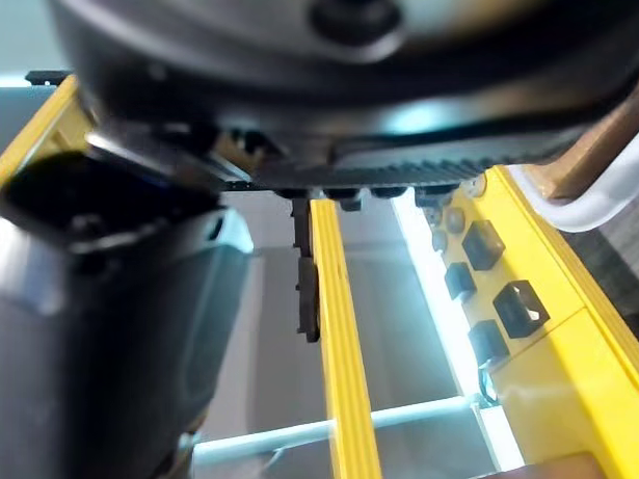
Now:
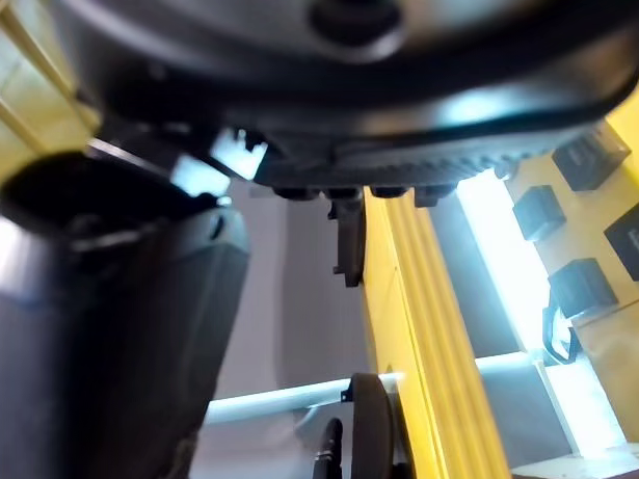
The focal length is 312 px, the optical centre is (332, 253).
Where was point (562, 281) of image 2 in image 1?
[474, 337]
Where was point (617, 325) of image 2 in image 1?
[511, 372]
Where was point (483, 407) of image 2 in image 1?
[369, 412]
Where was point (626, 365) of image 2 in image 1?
[519, 404]
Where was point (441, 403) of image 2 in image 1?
[347, 411]
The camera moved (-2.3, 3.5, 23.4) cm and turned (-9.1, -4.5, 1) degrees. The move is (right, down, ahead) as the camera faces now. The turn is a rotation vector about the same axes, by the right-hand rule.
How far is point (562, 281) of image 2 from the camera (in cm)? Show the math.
In image 1: (474, 337)
Lens distortion: small
Without the rotation = (474, 337) rotated by (9.1, 4.5, -1) degrees = (501, 285)
Shift in x = 501 − 562 = -61 px
Pixels from centre = 501 − 332 = 169 px
Depth = (focal length × move right − pixels from centre × move ahead) / shift = (312 × (-2.3) − 169 × 23.4) / (-61) = (-717.6 − 3954.6) / (-61) = -4672.2 / (-61) = 76.6 cm
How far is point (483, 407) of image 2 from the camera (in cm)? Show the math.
In image 1: (369, 412)
Lens distortion: small
Without the rotation = (369, 412) rotated by (9.1, 4.5, -1) degrees = (393, 354)
Shift in x = 393 − 483 = -90 px
Pixels from centre = 393 − 332 = 61 px
Depth = (focal length × move right − pixels from centre × move ahead) / shift = (312 × (-2.3) − 61 × 23.4) / (-90) = (-717.6 − 1427.4) / (-90) = -2145 / (-90) = 23.8 cm
